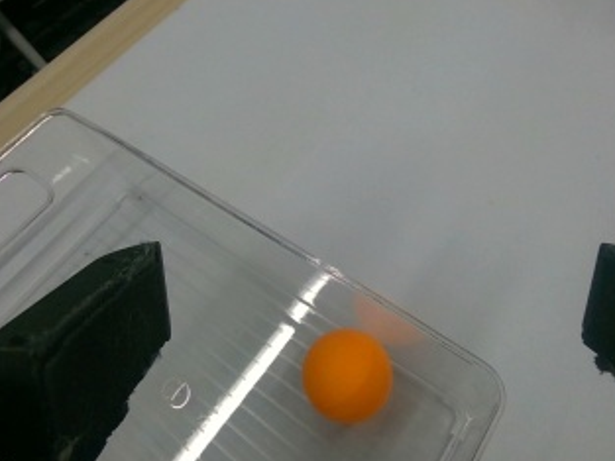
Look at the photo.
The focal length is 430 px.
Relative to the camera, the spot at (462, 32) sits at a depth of 12.5 in.
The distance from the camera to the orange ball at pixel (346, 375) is 6.9 in.
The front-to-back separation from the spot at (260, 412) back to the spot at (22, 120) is 7.2 in.
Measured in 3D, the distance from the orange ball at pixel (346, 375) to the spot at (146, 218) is 7.2 in.
